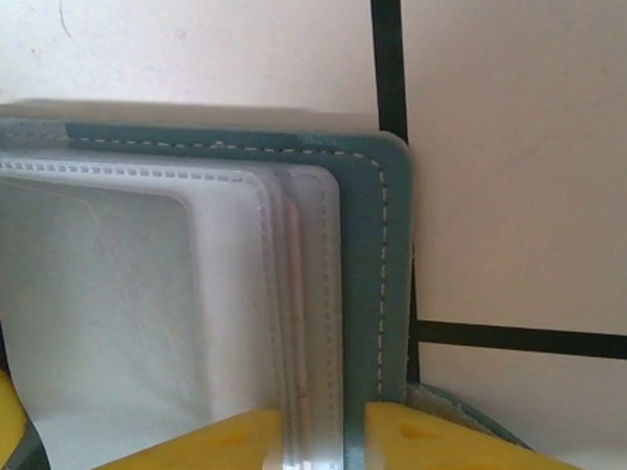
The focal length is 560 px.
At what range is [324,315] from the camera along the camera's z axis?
84 millimetres

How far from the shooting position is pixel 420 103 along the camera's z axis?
7.5 cm

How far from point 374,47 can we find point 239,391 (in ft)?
0.190

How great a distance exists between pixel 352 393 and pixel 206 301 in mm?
27

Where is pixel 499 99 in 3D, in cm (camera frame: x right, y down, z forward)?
(2.4, -1.7, 7.1)

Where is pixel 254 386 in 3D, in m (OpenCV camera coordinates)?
(-0.010, 0.025, 0.091)

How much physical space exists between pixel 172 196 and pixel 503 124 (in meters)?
0.048

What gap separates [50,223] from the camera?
9.1 centimetres

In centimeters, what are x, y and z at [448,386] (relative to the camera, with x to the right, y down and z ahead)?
(2.2, 2.4, 9.0)

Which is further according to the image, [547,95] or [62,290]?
[62,290]

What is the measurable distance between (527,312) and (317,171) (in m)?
0.037

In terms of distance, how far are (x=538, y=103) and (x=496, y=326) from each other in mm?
33

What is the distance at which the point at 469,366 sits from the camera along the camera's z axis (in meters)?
0.087

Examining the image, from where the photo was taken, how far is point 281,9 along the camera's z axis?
0.249 feet

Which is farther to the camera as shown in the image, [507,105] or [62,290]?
[62,290]

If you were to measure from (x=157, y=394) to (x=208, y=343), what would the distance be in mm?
17

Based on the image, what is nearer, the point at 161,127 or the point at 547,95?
the point at 547,95

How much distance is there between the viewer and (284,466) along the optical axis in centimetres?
9.7

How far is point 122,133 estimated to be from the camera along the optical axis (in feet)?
0.298

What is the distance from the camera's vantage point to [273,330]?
0.282 ft

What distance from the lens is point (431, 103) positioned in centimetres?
7.4
